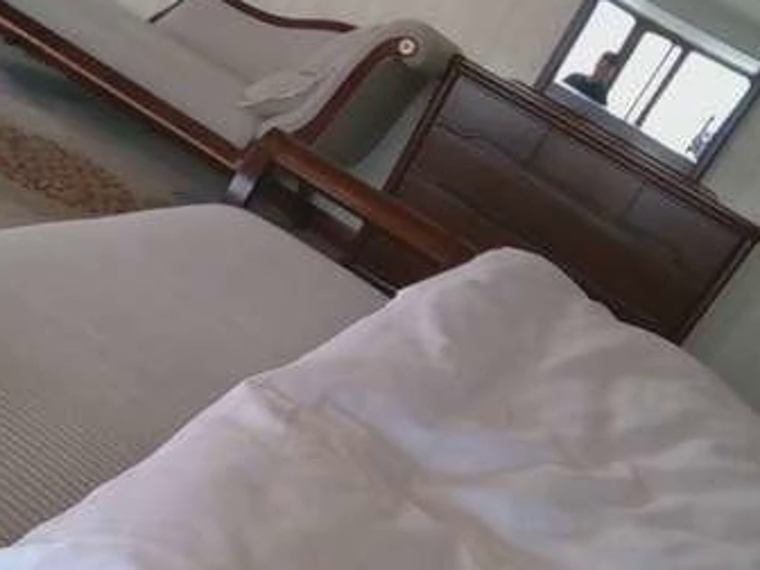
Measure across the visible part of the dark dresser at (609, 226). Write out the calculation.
True size ≈ 112.7 cm
Edge pixels: (421, 122), (720, 288)
Apparent size = sqrt((720 - 421)^2 + (288 - 122)^2) = 342 px
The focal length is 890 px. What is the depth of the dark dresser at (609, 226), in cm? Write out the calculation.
Depth = focal length * true size / apparent size = 890 * 112.7 / 342 = 293.3 cm
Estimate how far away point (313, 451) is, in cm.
51.2
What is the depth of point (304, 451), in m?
0.503
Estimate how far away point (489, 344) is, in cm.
93.9
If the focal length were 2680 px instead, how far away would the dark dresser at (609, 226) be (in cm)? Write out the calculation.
Depth = focal length * true size / apparent size = 2680 * 112.7 / 342 = 883.1 cm
